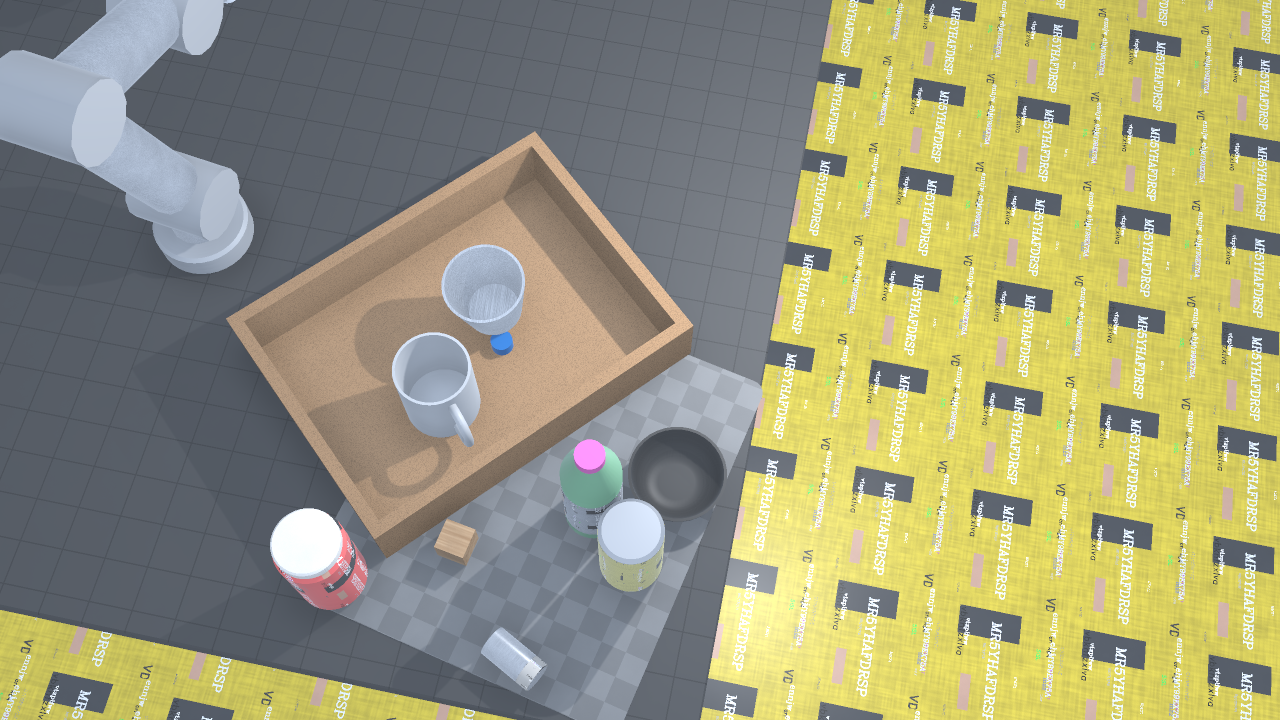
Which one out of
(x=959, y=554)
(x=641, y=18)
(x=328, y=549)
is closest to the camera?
(x=328, y=549)

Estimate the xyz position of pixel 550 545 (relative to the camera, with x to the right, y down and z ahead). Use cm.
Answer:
(-9.5, 19.6, 143.2)

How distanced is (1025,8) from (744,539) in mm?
1190

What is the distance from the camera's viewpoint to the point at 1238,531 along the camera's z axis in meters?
2.192

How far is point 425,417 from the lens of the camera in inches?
55.95

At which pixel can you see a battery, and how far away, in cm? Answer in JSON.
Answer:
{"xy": [514, 658], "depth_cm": 135.3}

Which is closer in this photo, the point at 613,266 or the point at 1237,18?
the point at 613,266

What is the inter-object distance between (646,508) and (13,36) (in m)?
1.018

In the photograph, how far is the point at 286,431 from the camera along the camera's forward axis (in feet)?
4.857

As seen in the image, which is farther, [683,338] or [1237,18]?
[1237,18]

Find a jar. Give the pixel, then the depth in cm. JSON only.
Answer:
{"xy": [318, 558], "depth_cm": 128.4}

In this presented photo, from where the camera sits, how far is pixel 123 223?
5.180 feet

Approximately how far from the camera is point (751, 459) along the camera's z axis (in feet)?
7.324

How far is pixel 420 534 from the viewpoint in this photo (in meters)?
1.432

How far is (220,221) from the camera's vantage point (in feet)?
4.905

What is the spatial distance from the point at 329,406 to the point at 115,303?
0.931 ft

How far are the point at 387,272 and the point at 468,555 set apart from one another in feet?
1.153

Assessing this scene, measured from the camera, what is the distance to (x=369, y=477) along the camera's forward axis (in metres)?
1.457

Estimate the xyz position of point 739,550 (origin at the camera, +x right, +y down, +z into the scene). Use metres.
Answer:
(0.159, 0.305, 2.172)
